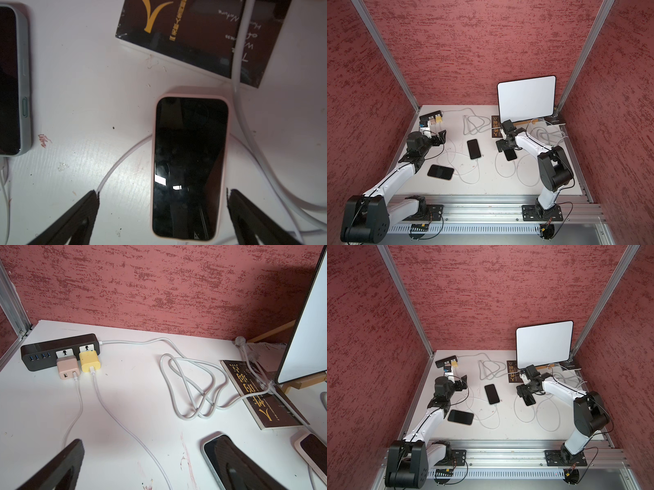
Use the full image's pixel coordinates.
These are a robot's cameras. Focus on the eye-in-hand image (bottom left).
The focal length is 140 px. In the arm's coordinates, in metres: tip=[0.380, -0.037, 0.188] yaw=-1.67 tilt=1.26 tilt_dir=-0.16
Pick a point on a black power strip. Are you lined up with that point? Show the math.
Black power strip: pixel (59, 351)
Where the gripper would land if it went straight down: (128, 482)
Gap right in the picture ≈ -0.184 m
Gap up in the picture ≈ 0.213 m
Picture right, in the arm's axes = (cos(yaw), sin(yaw)) = (cos(-1.67), sin(-1.67)) = (-0.099, -0.995)
Picture up, in the arm's axes = (-sin(yaw), cos(yaw)) = (0.995, -0.099)
Move = gap right * picture right + gap up * picture up = -0.184 * (-0.099, -0.995) + 0.213 * (0.995, -0.099) = (0.230, 0.162) m
Goal = tip + move = (0.380, -0.037) + (0.230, 0.162) = (0.610, 0.125) m
Distance to move = sqrt(0.230^2 + 0.162^2) = 0.281 m
Lined up (within 0.02 m)? 0.281 >= 0.02, so no
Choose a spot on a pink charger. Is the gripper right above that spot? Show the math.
Pink charger: pixel (66, 368)
Where the gripper would land if it went straight down: (128, 482)
Gap right in the picture ≈ -0.159 m
Gap up in the picture ≈ 0.181 m
Picture right, in the arm's axes = (cos(yaw), sin(yaw)) = (cos(-1.67), sin(-1.67)) = (-0.099, -0.995)
Picture up, in the arm's axes = (-sin(yaw), cos(yaw)) = (0.995, -0.099)
Move = gap right * picture right + gap up * picture up = -0.159 * (-0.099, -0.995) + 0.181 * (0.995, -0.099) = (0.196, 0.140) m
Goal = tip + move = (0.380, -0.037) + (0.196, 0.140) = (0.576, 0.103) m
Distance to move = sqrt(0.196^2 + 0.140^2) = 0.241 m
Lined up (within 0.02 m)? 0.241 >= 0.02, so no
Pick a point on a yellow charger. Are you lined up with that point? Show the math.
Yellow charger: pixel (89, 361)
Where the gripper would land if it went straight down: (128, 482)
Gap right in the picture ≈ -0.117 m
Gap up in the picture ≈ 0.207 m
Picture right, in the arm's axes = (cos(yaw), sin(yaw)) = (cos(-1.67), sin(-1.67)) = (-0.099, -0.995)
Picture up, in the arm's axes = (-sin(yaw), cos(yaw)) = (0.995, -0.099)
Move = gap right * picture right + gap up * picture up = -0.117 * (-0.099, -0.995) + 0.207 * (0.995, -0.099) = (0.218, 0.096) m
Goal = tip + move = (0.380, -0.037) + (0.218, 0.096) = (0.598, 0.059) m
Distance to move = sqrt(0.218^2 + 0.096^2) = 0.238 m
Lined up (within 0.02 m)? 0.238 >= 0.02, so no
